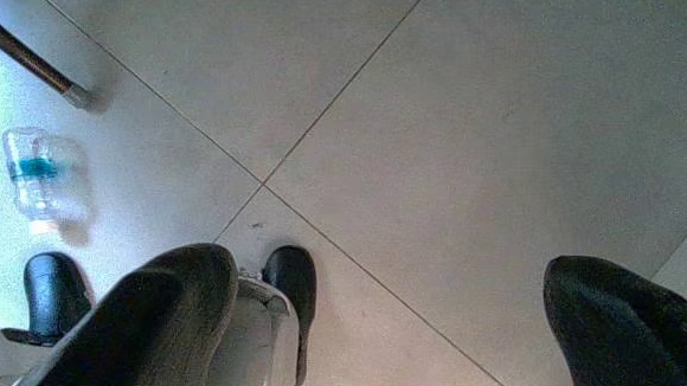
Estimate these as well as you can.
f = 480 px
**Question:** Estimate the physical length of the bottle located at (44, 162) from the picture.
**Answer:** The physical length of the bottle located at (44, 162) comes to roughly 0.133 m.

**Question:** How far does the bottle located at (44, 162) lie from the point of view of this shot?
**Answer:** The bottle located at (44, 162) is at a depth of 0.606 m.

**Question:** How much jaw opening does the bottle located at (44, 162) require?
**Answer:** The breadth of the bottle located at (44, 162) is about 0.080 m.

